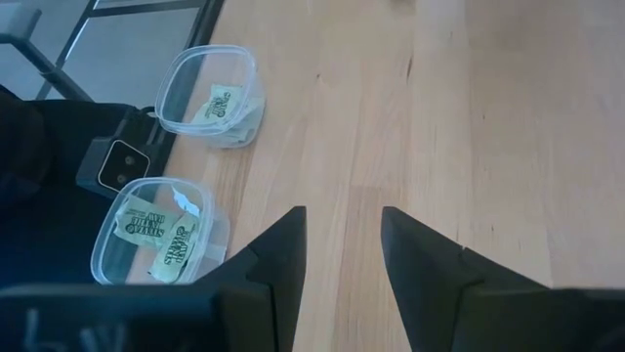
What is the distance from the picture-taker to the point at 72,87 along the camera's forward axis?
34.02 inches

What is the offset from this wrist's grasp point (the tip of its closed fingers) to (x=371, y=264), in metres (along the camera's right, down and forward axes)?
(0.032, 0.046, 0.120)

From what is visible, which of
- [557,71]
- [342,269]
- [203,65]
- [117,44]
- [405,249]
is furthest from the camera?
[117,44]

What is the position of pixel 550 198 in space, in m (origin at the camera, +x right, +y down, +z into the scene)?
(0.169, 0.016, 0.222)

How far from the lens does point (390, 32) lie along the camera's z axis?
1.037 ft

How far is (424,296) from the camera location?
0.236 ft

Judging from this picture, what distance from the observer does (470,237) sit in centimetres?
22.3

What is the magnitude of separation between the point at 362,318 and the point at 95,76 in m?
2.026

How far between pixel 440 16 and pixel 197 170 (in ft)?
0.920

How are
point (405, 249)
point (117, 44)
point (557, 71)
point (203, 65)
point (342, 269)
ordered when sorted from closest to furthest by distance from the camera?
1. point (405, 249)
2. point (342, 269)
3. point (557, 71)
4. point (203, 65)
5. point (117, 44)

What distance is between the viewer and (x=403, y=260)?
0.274ft

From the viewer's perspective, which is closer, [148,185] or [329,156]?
[148,185]

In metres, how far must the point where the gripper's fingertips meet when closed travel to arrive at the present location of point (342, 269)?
0.133

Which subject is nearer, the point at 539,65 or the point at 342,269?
the point at 342,269

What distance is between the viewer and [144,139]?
0.305 m

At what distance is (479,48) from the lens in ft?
0.938

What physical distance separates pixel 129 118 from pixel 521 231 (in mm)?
335

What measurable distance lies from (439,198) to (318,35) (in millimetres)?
212

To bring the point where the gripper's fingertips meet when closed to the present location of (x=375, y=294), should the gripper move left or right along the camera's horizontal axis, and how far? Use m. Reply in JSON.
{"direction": "right", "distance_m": 0.033}

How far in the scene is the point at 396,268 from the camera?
0.292ft

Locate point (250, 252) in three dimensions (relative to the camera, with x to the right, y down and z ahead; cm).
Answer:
(-1.4, 1.8, 7.2)

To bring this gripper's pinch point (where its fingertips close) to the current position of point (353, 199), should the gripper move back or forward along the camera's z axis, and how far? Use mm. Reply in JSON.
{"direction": "forward", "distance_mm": 143}

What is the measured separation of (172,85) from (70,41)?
7.354 feet

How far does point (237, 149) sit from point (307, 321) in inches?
6.34

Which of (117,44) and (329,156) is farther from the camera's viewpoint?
(117,44)

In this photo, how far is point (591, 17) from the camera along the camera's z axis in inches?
10.78

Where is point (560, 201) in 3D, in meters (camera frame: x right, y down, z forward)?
(0.174, 0.018, 0.220)
